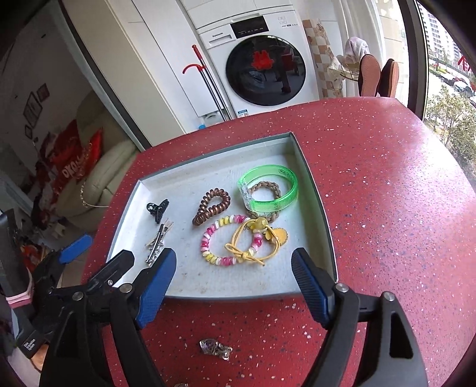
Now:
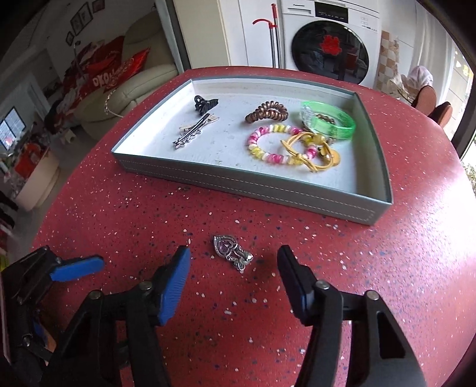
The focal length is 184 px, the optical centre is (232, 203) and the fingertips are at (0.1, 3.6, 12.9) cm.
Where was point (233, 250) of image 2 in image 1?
[216, 348]
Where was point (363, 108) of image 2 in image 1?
[301, 153]
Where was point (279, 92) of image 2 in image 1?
[219, 166]
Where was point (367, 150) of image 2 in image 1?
[313, 205]
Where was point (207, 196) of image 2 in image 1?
[186, 308]
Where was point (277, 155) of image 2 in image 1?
[227, 257]
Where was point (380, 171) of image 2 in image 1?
[326, 236]
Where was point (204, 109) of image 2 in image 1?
[158, 216]
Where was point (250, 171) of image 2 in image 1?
[207, 294]
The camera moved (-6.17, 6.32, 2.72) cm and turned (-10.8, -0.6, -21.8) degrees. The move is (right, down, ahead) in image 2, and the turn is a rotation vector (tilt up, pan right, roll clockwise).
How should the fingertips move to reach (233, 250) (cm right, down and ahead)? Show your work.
Same point in image 1: (216, 348)
Lens distortion: too large to triangulate
Depth by eye ≈ 13.3 cm
Right of the camera = (x − centre x) × depth / focal length = (233 − 232) × 13.3 / 184 = 0.1 cm
Down from the camera = (y − centre y) × depth / focal length = (250 − 203) × 13.3 / 184 = 3.4 cm
From the fingertips = (right, down, depth) − fingertips = (0.1, 3.4, 13.3) − (0.1, 3.6, 12.9) = (0.0, -0.2, 0.4) cm
Is that point where the fingertips would close? yes
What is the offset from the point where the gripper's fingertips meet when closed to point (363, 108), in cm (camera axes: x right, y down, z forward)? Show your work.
Same point in image 1: (301, 153)
Lens distortion: too large to triangulate
Depth by eye ≈ 17.2 cm
Right of the camera ≈ 17.2 cm
Down from the camera ≈ -12.5 cm
From the fingertips = (right, down, depth) − fingertips = (17.2, -12.5, 17.2) − (0.1, 3.6, 12.9) = (17.1, -16.1, 4.3) cm
Is that point where the fingertips would close? no
